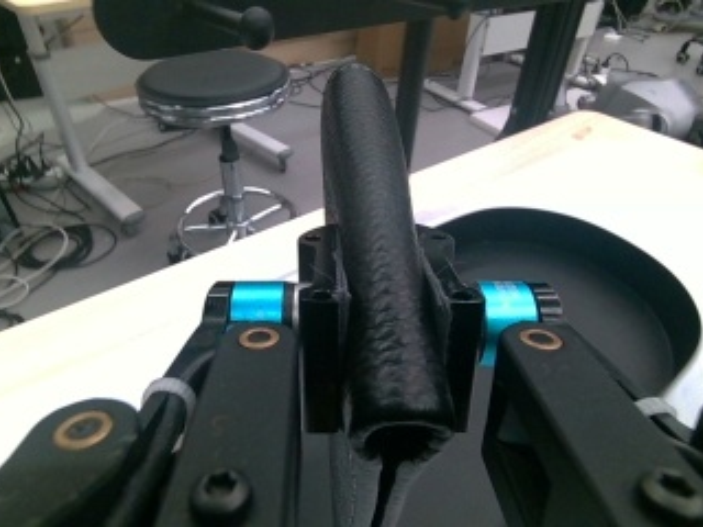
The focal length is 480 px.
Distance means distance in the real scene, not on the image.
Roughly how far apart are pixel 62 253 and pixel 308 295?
142.6 centimetres

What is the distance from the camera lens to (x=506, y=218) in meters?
0.34

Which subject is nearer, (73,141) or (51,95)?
(51,95)

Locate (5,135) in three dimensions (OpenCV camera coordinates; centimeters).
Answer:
(-132.1, -49.1, 174.6)

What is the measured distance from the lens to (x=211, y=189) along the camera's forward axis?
5.139 feet

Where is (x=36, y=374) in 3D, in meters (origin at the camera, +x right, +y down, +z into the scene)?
(-0.174, 0.061, 0.253)

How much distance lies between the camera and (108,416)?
0.196 feet

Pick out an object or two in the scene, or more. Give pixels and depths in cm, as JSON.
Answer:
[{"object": "case", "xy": [381, 273], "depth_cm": 9.7}]

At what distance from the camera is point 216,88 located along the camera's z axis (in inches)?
35.45

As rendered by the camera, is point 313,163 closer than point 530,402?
No

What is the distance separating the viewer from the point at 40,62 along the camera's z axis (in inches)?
50.56

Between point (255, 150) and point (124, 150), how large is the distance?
1.688ft

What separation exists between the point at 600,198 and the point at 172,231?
1.22 meters

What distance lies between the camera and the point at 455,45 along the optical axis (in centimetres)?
250.5

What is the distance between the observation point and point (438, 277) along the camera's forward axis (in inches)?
3.80

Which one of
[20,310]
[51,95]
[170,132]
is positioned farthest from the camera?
[170,132]

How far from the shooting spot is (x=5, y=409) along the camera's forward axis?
9.19 inches

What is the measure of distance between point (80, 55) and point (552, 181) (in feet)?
4.81
